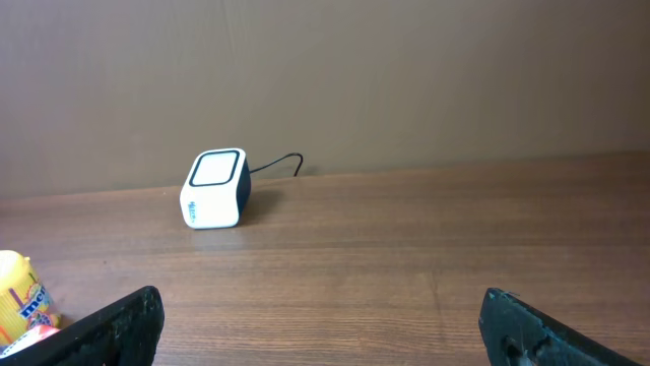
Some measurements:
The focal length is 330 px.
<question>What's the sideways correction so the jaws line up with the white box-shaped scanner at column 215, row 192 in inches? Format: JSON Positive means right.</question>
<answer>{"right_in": -6.3}</answer>
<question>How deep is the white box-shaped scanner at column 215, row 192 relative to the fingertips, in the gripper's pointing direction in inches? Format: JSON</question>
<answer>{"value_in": 14.3}</answer>
